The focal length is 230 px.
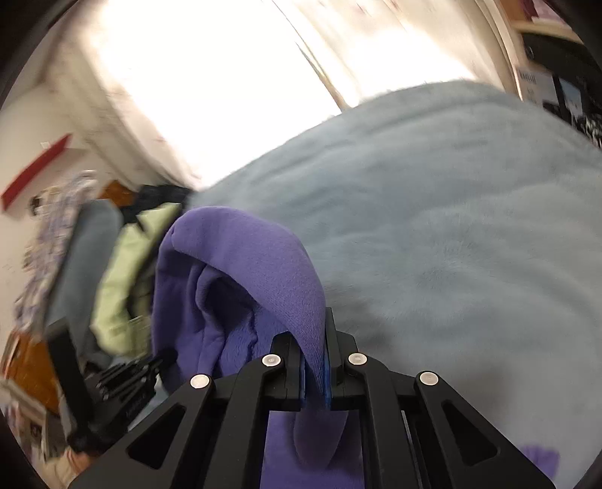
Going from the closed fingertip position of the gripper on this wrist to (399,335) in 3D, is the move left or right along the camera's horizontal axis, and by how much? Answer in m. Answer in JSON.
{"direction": "right", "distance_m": 0.094}

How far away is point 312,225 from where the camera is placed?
42.1 centimetres

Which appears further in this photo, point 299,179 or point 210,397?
point 299,179

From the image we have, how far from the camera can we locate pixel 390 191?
1.201 ft

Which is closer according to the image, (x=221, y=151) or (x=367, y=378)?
(x=367, y=378)

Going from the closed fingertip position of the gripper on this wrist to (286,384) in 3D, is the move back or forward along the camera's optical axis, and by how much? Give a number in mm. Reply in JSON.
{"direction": "back", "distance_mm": 58}

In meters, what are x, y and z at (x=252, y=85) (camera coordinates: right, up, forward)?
(-0.293, 0.870, 0.930)

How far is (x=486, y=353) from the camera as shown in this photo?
158mm

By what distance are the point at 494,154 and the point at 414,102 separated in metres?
0.401

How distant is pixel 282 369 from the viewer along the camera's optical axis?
3.01 inches

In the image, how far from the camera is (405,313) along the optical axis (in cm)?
23.5

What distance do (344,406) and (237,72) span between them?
133.3cm

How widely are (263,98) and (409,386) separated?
127.6cm

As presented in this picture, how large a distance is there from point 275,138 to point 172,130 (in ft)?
2.306

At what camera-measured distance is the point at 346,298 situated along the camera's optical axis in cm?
28.8

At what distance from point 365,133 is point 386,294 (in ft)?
1.619

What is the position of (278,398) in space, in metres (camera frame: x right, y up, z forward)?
(-0.010, -0.046, 0.064)

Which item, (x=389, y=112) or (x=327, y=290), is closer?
(x=327, y=290)

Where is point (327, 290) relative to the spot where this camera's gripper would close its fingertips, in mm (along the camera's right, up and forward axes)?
(22, -11, 182)

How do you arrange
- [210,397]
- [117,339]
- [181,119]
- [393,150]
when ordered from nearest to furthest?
[210,397] → [117,339] → [393,150] → [181,119]

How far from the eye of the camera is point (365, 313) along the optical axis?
26.1 centimetres

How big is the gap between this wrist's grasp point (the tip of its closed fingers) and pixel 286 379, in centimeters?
5.7

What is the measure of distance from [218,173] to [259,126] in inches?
16.71

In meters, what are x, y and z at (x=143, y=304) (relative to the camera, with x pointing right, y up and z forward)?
(-0.240, -0.071, 0.268)

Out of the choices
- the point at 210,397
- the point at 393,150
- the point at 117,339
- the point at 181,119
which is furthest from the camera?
the point at 181,119

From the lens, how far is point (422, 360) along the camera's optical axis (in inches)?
7.60

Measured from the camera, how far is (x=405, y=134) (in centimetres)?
45.9
